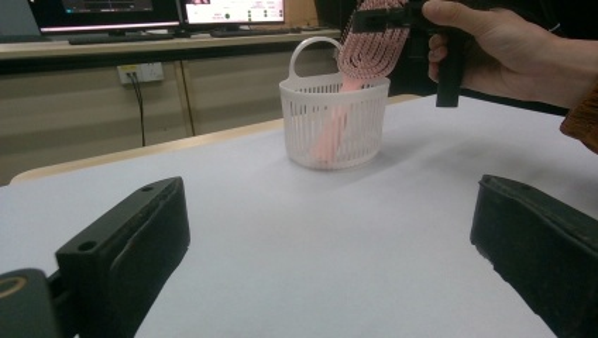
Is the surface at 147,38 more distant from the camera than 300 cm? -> No
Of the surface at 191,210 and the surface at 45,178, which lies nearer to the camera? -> The surface at 191,210
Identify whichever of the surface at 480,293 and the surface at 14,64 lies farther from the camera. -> The surface at 14,64
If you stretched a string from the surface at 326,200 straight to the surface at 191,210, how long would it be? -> Approximately 13.2 cm
